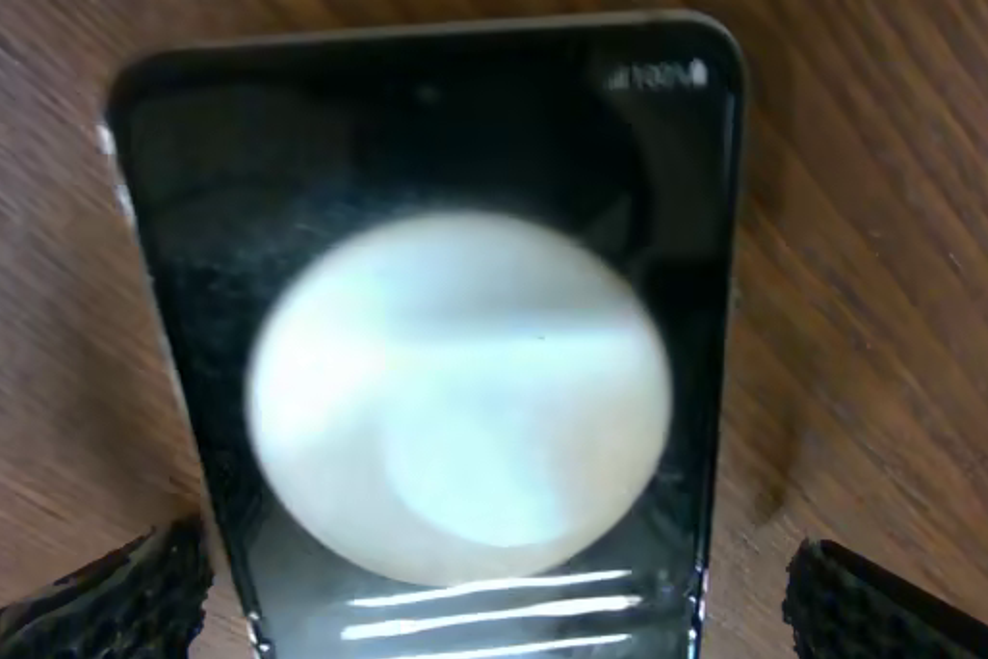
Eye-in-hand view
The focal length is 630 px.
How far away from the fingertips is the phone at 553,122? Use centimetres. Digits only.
6.4
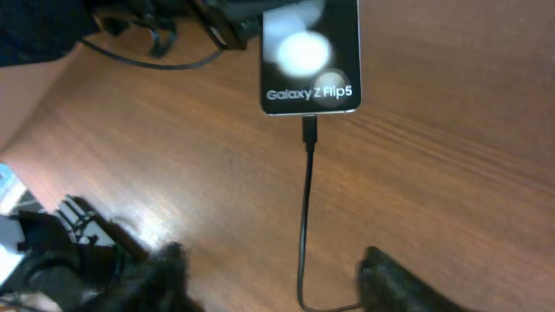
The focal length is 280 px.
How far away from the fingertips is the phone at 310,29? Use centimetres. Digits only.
16.9
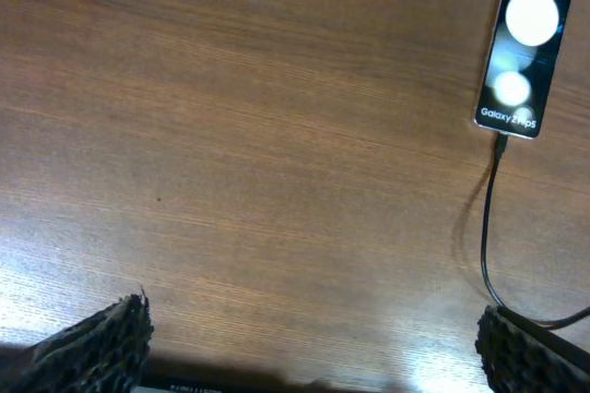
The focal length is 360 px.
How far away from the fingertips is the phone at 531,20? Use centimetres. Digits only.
39.7
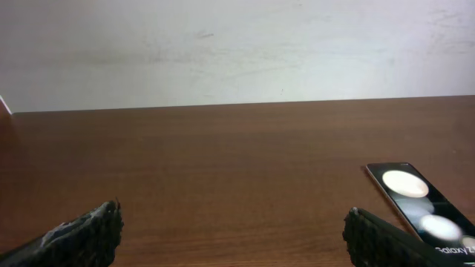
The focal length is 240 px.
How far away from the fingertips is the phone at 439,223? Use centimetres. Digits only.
31.6
